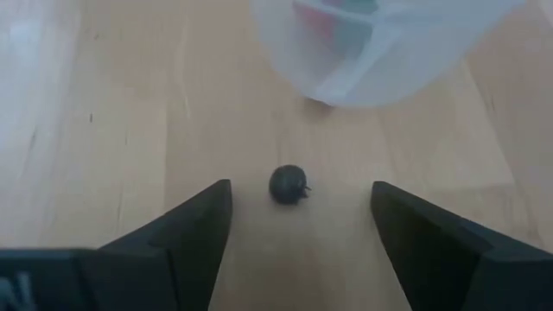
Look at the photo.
How long would a straight line from the point at (272, 250) to the dark berry at (288, 183) be? [mm] No need to be exact. Spell it out.
Answer:
twenty-six millimetres
Are the camera and the dark berry at (288, 183) separated by more than 200 millimetres?
Answer:
no
am i right that the point at (507, 49) is further from camera than the point at (418, 260)
Answer:
yes
What's the range from the camera to the point at (429, 60)? [mm] No need to be exact. Spell it out.
Answer:
one hundred thirty-two millimetres
Let me know the depth of the point at (272, 250). [mm] No need to be exact. Spell it out.
Answer:
one hundred four millimetres
Is the point at (187, 299) set back farther from the camera than the point at (450, 56)?
Answer:
no
Looking at this photo, what's the depth of the point at (134, 292)? [mm] No need to be exact. Spell it out.
Answer:
forty-six millimetres
